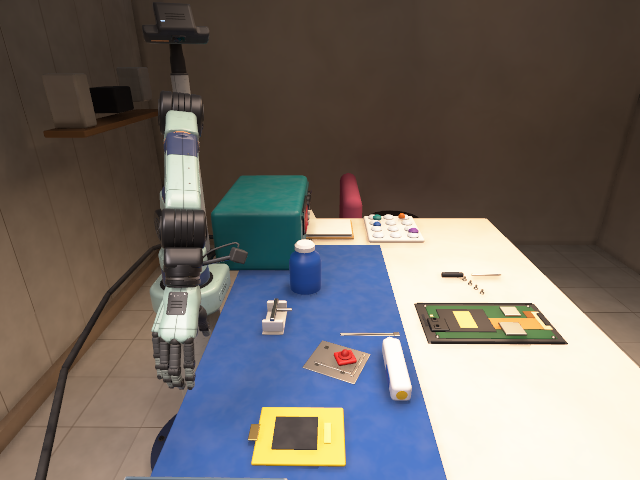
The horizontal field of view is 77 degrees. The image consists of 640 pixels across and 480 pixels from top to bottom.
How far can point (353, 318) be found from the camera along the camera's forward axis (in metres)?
1.210

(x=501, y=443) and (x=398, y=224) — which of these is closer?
(x=501, y=443)

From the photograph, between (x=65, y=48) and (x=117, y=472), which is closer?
(x=117, y=472)

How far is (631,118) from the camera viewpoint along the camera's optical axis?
9.923ft

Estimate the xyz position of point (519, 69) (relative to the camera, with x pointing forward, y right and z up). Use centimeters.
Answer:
(290.6, 143.3, 122.5)

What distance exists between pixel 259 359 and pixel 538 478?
0.648 meters

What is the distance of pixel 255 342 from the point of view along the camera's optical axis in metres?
1.109

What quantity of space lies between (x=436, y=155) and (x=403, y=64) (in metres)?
0.723

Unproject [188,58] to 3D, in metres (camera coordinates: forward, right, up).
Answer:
(2.918, -0.949, 1.309)

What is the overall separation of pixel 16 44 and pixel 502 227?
336.7 cm

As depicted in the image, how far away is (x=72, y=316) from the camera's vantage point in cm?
214.6

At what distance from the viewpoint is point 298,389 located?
3.109ft

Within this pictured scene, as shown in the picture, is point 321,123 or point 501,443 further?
point 321,123

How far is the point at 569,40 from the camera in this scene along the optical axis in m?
2.826

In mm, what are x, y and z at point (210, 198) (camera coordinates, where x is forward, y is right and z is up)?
(3337, -903, 342)

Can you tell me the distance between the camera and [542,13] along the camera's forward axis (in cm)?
276.4

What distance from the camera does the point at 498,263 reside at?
5.096ft

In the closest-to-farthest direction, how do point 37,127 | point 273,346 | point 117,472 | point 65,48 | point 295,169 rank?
1. point 273,346
2. point 117,472
3. point 37,127
4. point 65,48
5. point 295,169

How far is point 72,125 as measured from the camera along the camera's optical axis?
1.728 metres

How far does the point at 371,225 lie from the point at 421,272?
45.2 cm

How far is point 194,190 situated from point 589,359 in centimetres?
105.7

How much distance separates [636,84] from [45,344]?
408.3 cm

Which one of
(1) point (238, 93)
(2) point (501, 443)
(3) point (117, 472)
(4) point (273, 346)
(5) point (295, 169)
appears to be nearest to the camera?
(2) point (501, 443)
